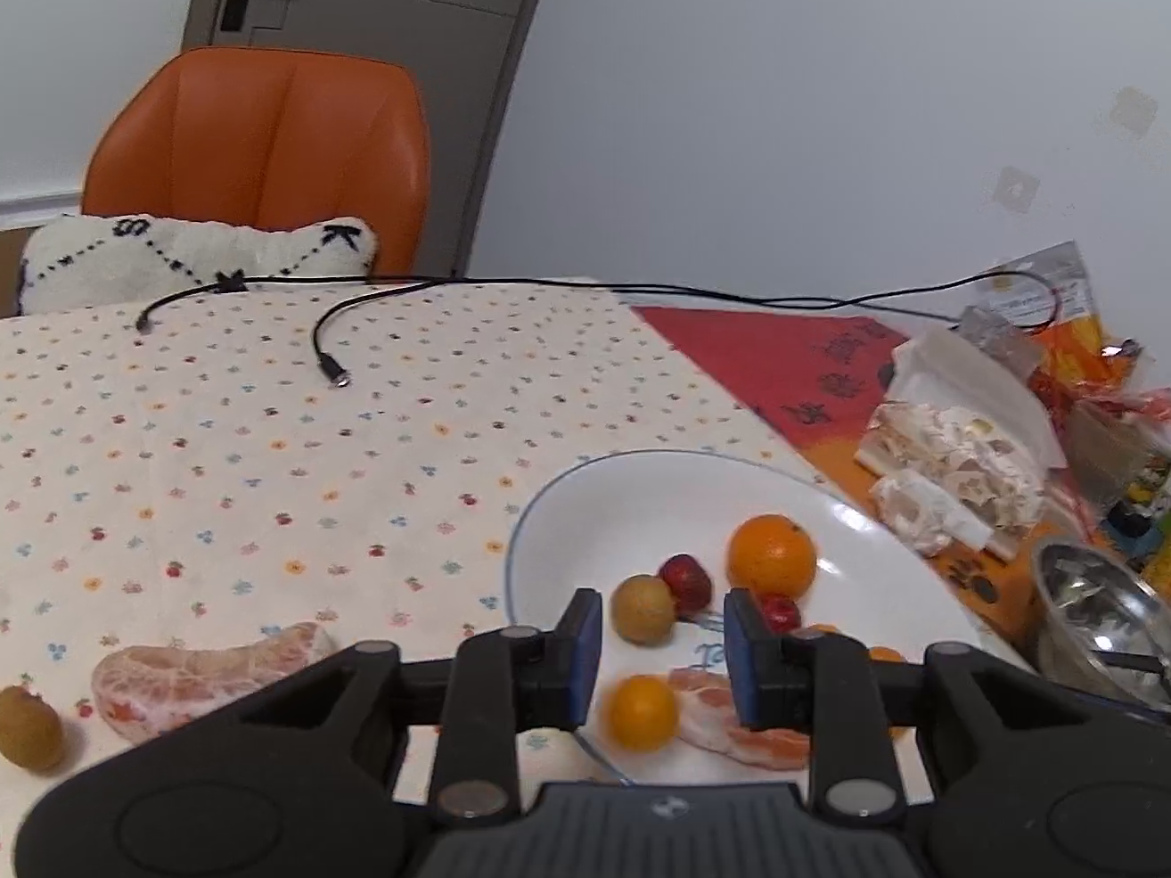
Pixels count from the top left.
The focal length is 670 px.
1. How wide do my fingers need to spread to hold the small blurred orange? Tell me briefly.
About 2.5cm, judging by the image.
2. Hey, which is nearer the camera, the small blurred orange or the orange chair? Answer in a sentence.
The small blurred orange sits closer.
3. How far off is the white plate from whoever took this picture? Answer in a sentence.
It's 29.7cm away.
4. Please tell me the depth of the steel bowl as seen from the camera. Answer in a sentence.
That's 34.1cm.
